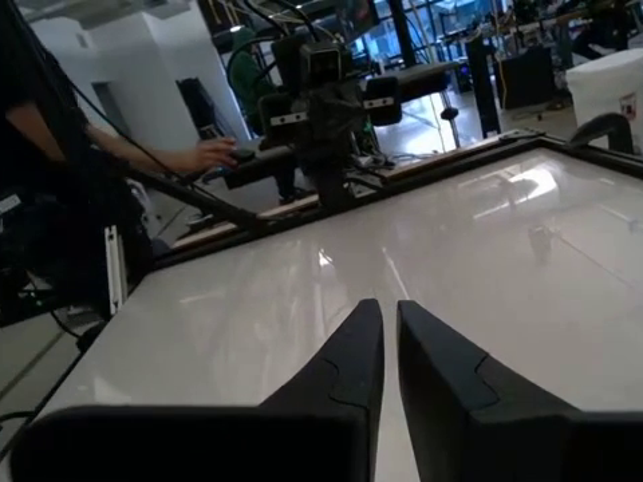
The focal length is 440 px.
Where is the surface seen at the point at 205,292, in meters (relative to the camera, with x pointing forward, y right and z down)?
(0.624, -0.162, 0.073)

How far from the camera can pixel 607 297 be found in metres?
0.331

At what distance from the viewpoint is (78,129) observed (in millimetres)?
693

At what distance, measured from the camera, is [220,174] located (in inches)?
48.67

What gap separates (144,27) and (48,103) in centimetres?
523.6

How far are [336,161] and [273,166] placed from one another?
21.38 inches

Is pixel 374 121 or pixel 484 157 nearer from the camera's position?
pixel 374 121

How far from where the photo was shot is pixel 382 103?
1.899ft

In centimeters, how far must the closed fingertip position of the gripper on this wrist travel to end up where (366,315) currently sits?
1.5

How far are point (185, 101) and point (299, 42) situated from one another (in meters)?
5.237

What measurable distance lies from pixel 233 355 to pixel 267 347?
0.037 meters

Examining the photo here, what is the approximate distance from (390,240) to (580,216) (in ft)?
0.744

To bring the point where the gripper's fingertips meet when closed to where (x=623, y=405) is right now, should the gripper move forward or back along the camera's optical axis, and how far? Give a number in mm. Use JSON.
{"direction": "forward", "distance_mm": 136}

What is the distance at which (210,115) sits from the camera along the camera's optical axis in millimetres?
5403

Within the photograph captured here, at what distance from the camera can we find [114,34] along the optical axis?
5.093 meters

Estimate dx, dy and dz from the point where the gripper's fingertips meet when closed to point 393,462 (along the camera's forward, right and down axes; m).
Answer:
(0.158, 0.027, 0.118)

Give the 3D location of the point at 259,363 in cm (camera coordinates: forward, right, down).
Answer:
(41.6, -5.8, 11.6)

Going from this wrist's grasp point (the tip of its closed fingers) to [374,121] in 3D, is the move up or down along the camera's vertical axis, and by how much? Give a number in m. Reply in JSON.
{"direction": "up", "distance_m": 0.181}

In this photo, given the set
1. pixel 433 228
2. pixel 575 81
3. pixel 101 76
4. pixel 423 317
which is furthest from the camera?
pixel 101 76

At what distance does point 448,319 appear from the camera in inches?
14.90

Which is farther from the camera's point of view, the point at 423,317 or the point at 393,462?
the point at 393,462

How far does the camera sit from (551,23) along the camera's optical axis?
4302 millimetres

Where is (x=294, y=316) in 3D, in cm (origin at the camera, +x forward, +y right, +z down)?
(47.7, -2.9, 8.3)

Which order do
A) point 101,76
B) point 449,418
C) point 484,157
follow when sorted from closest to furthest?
1. point 449,418
2. point 484,157
3. point 101,76

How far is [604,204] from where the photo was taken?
0.469m

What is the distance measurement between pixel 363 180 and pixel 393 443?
1.766ft
